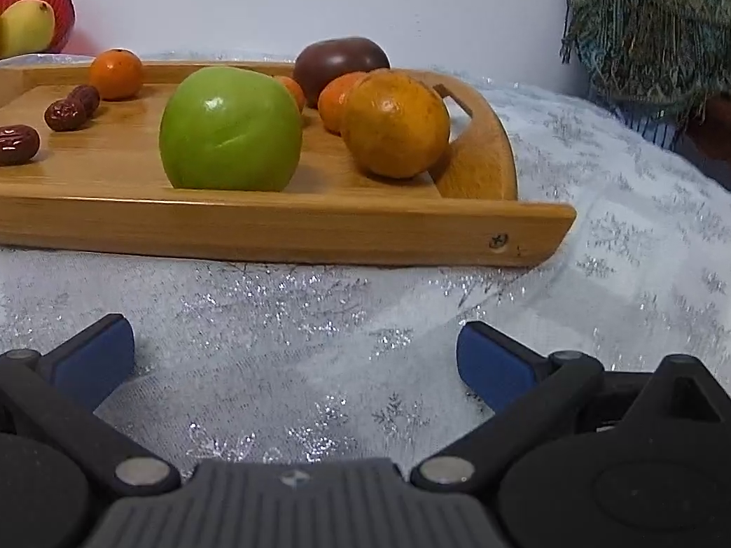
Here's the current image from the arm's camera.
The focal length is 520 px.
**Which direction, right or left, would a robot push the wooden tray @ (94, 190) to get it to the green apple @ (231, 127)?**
Right

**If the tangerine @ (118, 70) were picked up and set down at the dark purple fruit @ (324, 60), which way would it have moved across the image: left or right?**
Right

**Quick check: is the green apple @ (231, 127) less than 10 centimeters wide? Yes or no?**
Yes

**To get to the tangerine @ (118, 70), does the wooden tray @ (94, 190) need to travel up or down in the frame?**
Up

